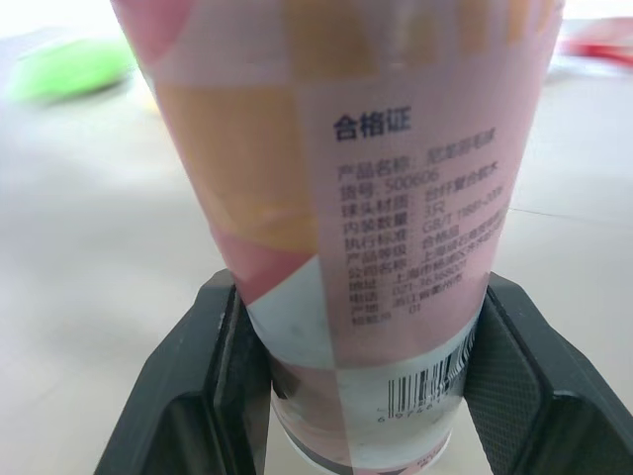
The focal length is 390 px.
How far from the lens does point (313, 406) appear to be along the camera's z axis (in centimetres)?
6.9

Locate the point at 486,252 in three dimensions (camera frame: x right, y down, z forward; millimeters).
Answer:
(26, 2, 60)

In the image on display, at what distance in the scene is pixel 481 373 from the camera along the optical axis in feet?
0.230

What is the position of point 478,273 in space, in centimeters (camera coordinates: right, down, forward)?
(2.5, 0.6, 6.1)

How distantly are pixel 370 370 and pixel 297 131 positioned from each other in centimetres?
3.8

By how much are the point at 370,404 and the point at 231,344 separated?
0.025 m

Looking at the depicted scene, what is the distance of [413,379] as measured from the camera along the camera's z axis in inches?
2.51

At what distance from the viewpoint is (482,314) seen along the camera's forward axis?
70mm

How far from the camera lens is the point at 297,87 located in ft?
0.157

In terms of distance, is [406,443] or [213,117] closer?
[213,117]

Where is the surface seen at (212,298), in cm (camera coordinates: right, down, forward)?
(-1.9, 1.1, 6.9)

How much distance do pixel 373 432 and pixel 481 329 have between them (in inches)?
1.08

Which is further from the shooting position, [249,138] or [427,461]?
[427,461]

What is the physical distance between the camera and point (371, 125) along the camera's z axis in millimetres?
50

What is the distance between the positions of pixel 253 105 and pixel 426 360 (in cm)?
4.7

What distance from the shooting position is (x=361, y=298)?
5.6 cm

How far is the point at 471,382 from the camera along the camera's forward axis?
0.074m

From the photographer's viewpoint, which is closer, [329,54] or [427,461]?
[329,54]

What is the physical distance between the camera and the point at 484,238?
0.191 feet

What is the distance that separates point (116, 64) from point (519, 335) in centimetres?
43.7
